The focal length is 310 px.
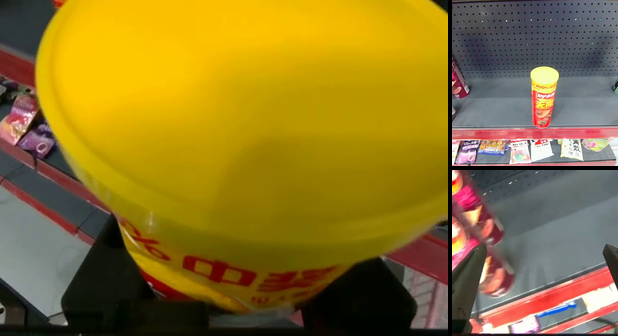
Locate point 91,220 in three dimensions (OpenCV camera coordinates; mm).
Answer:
(-488, 196, 1105)

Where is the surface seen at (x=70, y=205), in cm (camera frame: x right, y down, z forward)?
(-59.9, 14.5, 115.9)

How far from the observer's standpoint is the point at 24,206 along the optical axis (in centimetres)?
124.5

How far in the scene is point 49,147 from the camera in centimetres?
82.4

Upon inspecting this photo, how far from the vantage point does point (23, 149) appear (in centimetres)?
83.1

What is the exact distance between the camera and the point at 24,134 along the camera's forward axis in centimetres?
85.8

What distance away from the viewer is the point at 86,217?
3.681 ft

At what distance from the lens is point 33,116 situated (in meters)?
0.87

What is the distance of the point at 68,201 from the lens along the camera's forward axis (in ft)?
3.83

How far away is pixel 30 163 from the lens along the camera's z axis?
848 millimetres

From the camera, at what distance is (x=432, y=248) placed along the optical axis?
28.5 cm
